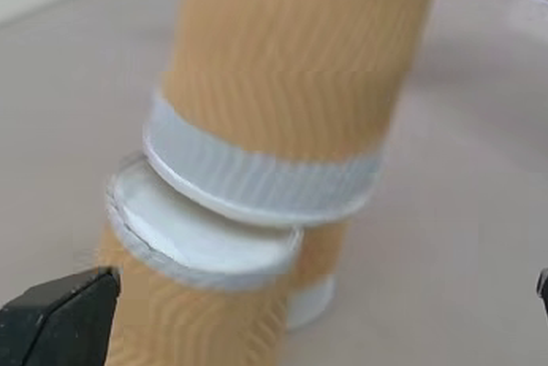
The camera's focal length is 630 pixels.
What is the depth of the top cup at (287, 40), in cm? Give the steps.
Physical size ≈ 5.9 cm
Endpoints: (180, 8), (405, 76)
Size in pixels = √((405 - 180)² + (76 - 8)²) = 235 px
Distance from the camera = focal length · physical size / size in pixels = 630 · 5.9 / 235 = 15.8 cm
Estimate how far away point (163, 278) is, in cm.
15.9
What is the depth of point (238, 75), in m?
0.150
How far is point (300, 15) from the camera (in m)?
0.141
